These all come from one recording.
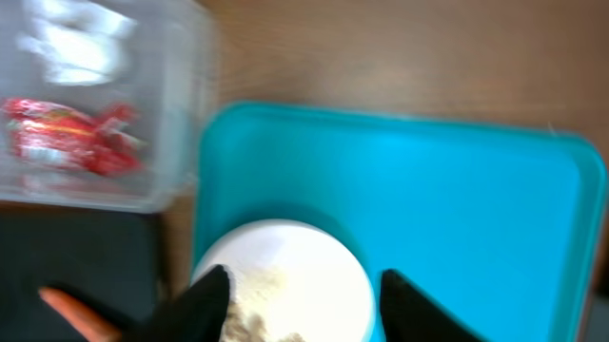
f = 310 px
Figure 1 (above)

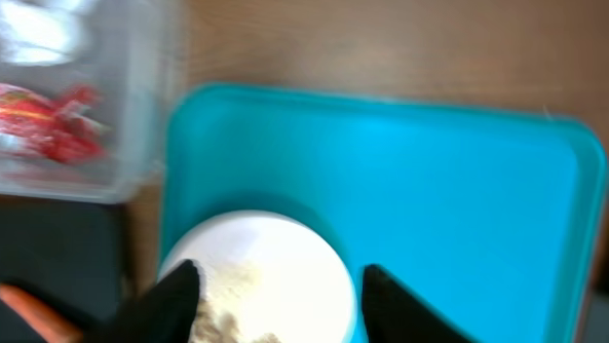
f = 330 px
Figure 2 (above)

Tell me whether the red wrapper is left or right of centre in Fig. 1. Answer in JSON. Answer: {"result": "left"}
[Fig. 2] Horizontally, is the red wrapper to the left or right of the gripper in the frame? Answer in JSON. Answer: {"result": "left"}
